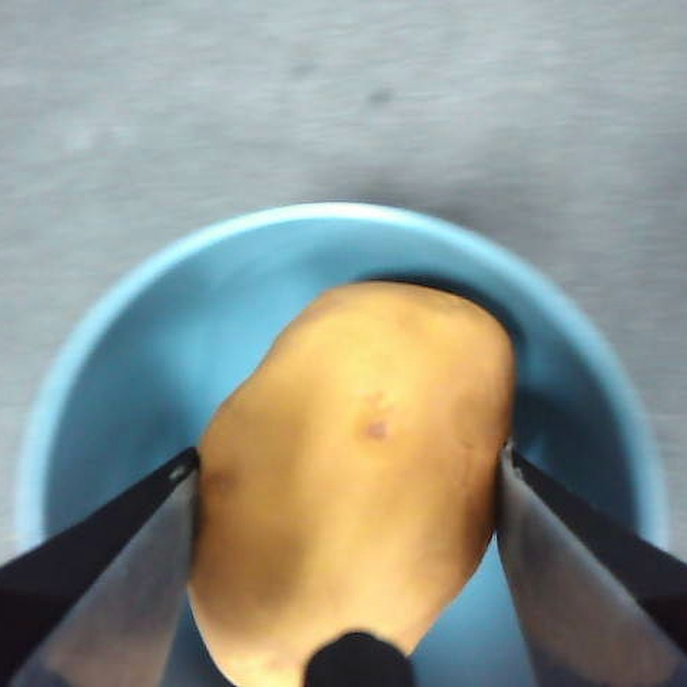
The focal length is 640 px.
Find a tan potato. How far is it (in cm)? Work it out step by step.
Position in the image: (347, 478)
Edge pixels: (201, 474), (493, 500)
Apparent size = √((493 − 201)² + (500 − 474)²) = 293 px
Physical size ≈ 5.5 cm
Distance from the camera = focal length × physical size / apparent size = 640 × 5.5 / 293 = 12.0 cm
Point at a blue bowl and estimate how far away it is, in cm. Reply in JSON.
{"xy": [138, 382], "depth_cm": 14.8}
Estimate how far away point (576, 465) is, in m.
0.142
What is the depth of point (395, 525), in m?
0.108
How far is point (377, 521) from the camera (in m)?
0.108
